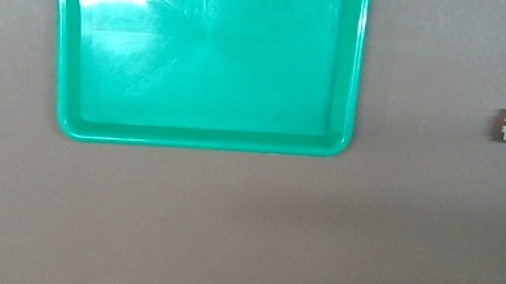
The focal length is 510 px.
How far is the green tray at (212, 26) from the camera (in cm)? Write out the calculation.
Actual size ≈ 33.4 cm
Opposite edges: (59, 23), (363, 38)
Size in the image = √((363 − 59)² + (38 − 23)²) = 304 px
Depth = focal length × actual size / size in the image = 510 × 33.4 / 304 = 56.0 cm
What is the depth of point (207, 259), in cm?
64.7
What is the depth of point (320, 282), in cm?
65.0
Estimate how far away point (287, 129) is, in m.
0.605
